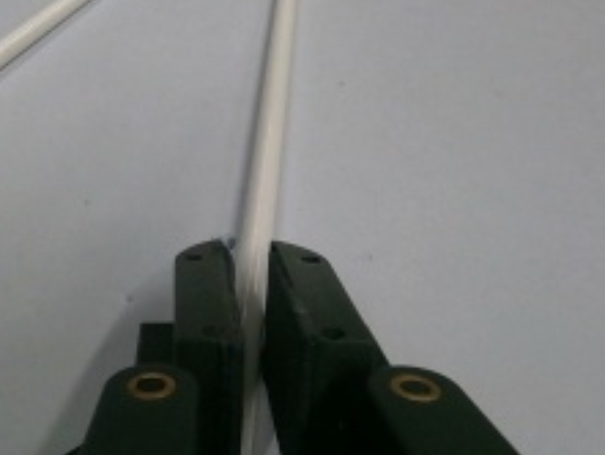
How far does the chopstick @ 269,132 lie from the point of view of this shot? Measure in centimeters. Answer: Estimated at 13.8 centimeters.
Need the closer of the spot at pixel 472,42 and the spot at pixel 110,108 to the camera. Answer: The nearer one is the spot at pixel 110,108.
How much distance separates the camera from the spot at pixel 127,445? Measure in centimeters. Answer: I'd say 5.7 centimeters.
